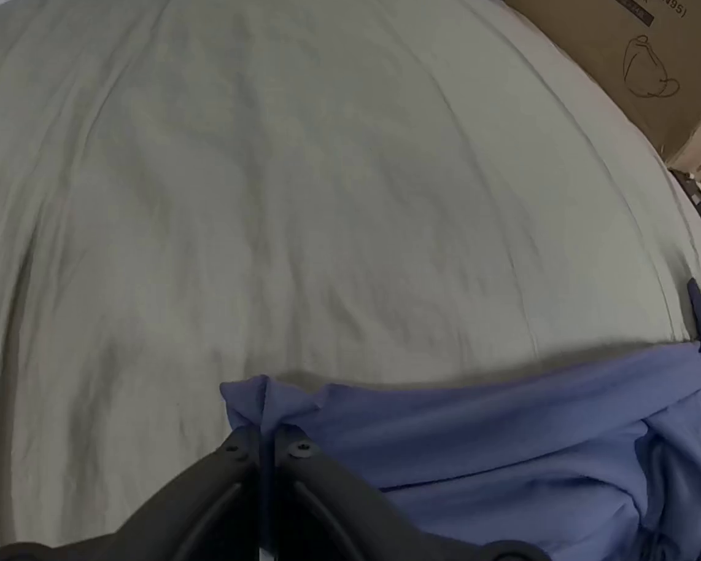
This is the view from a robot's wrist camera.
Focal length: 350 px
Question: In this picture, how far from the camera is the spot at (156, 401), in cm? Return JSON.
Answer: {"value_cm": 11.7}

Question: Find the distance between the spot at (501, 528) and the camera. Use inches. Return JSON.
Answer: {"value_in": 5.7}

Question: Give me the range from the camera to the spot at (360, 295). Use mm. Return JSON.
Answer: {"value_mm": 164}

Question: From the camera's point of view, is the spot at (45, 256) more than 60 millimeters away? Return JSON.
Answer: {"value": true}

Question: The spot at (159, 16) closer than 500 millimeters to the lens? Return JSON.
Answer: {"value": true}

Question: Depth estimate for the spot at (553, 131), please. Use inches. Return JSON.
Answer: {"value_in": 12.7}

